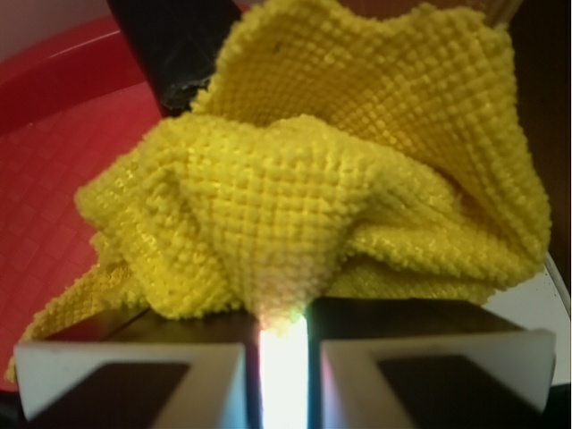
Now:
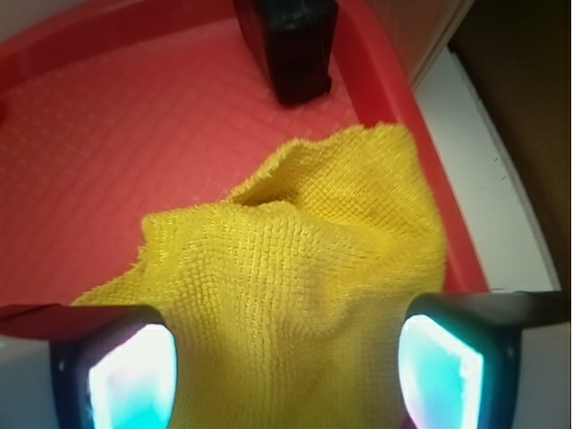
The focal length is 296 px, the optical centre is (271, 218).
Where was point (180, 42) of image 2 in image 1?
[87, 117]
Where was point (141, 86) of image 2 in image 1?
[35, 182]
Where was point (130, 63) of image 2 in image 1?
[23, 152]
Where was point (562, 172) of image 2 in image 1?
out of view
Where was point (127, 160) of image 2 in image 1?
[15, 293]
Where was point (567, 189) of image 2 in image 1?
out of view
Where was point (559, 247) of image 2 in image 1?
out of view
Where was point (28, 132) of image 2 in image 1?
out of view
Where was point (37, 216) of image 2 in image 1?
out of view
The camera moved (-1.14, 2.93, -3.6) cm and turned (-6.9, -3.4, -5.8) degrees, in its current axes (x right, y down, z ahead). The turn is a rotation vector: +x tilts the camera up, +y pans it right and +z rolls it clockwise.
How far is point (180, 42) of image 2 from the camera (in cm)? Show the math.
Match in image 1: (87, 117)
Lens distortion: too large to triangulate
Estimated depth ≈ 13.5 cm
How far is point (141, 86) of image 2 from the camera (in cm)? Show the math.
Match in image 1: (35, 182)
Lens distortion: too large to triangulate
Estimated depth ≈ 13.0 cm
